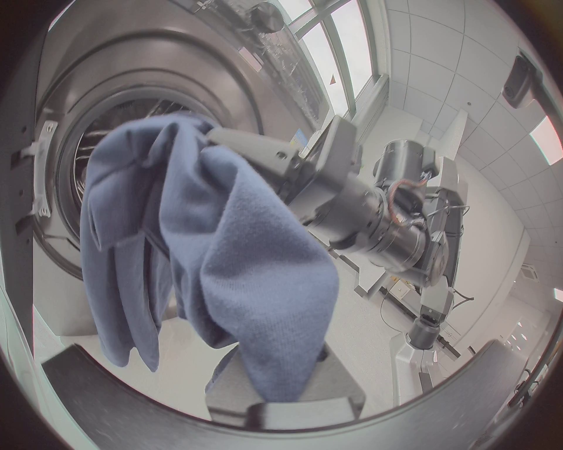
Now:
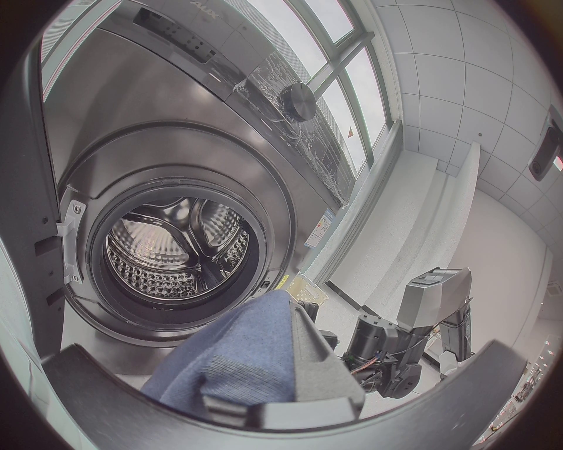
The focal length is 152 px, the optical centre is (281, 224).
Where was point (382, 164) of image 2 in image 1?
[364, 116]
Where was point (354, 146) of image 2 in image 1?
[336, 95]
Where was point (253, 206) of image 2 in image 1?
[219, 112]
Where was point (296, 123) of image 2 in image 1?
[263, 34]
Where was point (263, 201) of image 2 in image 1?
[229, 108]
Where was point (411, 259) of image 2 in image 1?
hidden
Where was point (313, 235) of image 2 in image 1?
hidden
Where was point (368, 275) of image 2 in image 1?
hidden
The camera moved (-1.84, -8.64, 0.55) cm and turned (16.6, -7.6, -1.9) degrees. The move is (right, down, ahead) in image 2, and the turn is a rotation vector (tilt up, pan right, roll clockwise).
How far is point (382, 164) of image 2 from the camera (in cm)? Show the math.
Same point in image 1: (364, 116)
Lens distortion: too large to triangulate
Depth by eye ≈ 177.6 cm
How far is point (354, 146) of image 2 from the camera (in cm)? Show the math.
Same point in image 1: (336, 95)
Lens distortion: too large to triangulate
Depth by eye ≈ 160.9 cm
